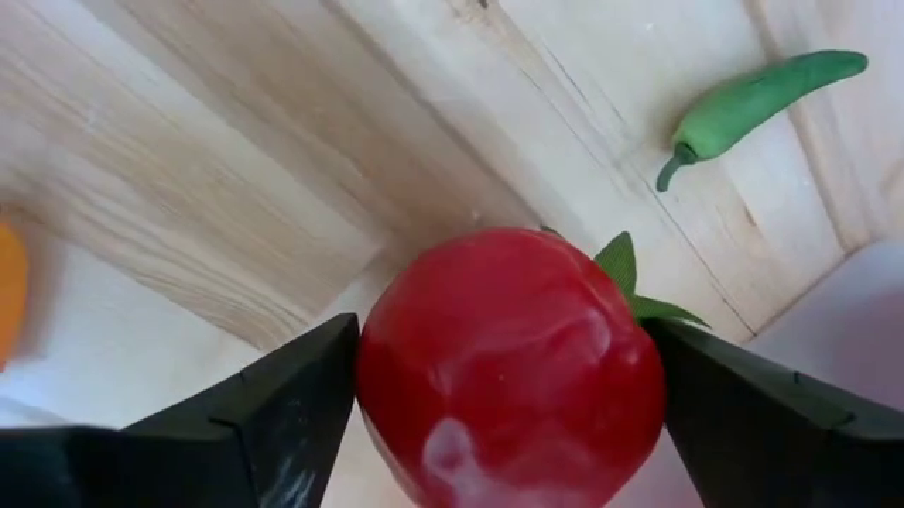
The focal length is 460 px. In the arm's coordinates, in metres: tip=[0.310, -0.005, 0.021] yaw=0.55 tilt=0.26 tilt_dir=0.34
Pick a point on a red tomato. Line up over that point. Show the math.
Red tomato: at (513, 383)
Going straight down, the gripper lands at: (501, 334)
Offset right in the picture: about -0.008 m (measured parallel to the ground, though from here the point appears right of the landing spot)
Offset up in the picture: about 0.011 m (measured parallel to the ground, though from here the point appears below the landing spot)
Picture right, in the arm's axes = (cos(yaw), sin(yaw)) = (cos(0.55), sin(0.55)) = (0.853, 0.523)
Picture up, in the arm's axes = (-sin(yaw), cos(yaw)) = (-0.523, 0.853)
Move = offset right * picture right + offset up * picture up = -0.008 * (0.853, 0.523) + 0.011 * (-0.523, 0.853) = (-0.013, 0.005) m
New position = tip + move = (0.310, -0.005) + (-0.013, 0.005) = (0.297, 0.000) m
Length of the move = sqrt((-0.013)^2 + 0.005^2) = 0.014 m
Lined up before the move (within 0.02 m)? 0.014 < 0.02, so yes
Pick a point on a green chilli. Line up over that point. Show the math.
Green chilli: at (745, 100)
Going straight down, the gripper lands at: (501, 334)
Offset right in the picture: about 0.077 m
Offset up in the picture: about 0.050 m
Picture right, in the arm's axes = (cos(yaw), sin(yaw)) = (cos(0.55), sin(0.55)) = (0.853, 0.523)
Picture up, in the arm's axes = (-sin(yaw), cos(yaw)) = (-0.523, 0.853)
Move = offset right * picture right + offset up * picture up = 0.077 * (0.853, 0.523) + 0.050 * (-0.523, 0.853) = (0.040, 0.083) m
New position = tip + move = (0.310, -0.005) + (0.040, 0.083) = (0.350, 0.078) m
Length of the move = sqrt(0.040^2 + 0.083^2) = 0.092 m
Lined up before the move (within 0.02 m)? 0.092 >= 0.02, so no
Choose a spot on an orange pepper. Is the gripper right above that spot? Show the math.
Orange pepper: at (14, 256)
Going straight down, the gripper lands at: (501, 334)
Offset right in the picture: about -0.099 m
Offset up in the picture: about 0.023 m
Picture right, in the arm's axes = (cos(yaw), sin(yaw)) = (cos(0.55), sin(0.55)) = (0.853, 0.523)
Picture up, in the arm's axes = (-sin(yaw), cos(yaw)) = (-0.523, 0.853)
Move = offset right * picture right + offset up * picture up = -0.099 * (0.853, 0.523) + 0.023 * (-0.523, 0.853) = (-0.096, -0.032) m
New position = tip + move = (0.310, -0.005) + (-0.096, -0.032) = (0.214, -0.037) m
Length of the move = sqrt((-0.096)^2 + (-0.032)^2) = 0.101 m
Lined up (within 0.02 m)? 0.101 >= 0.02, so no
